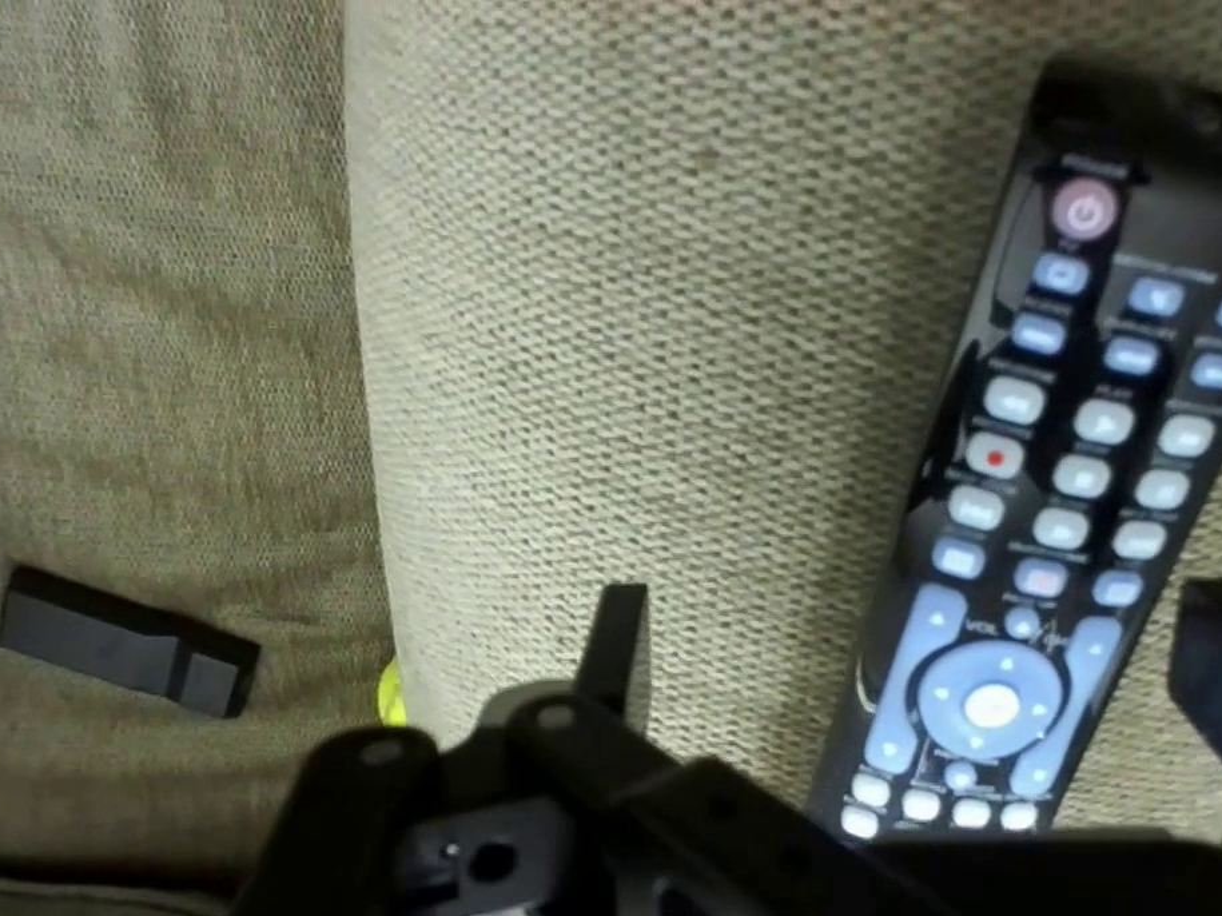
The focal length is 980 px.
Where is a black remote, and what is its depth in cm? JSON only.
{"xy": [1169, 211], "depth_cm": 14.6}
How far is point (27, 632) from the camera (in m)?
0.503
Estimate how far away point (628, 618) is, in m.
0.140
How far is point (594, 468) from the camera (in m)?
0.205
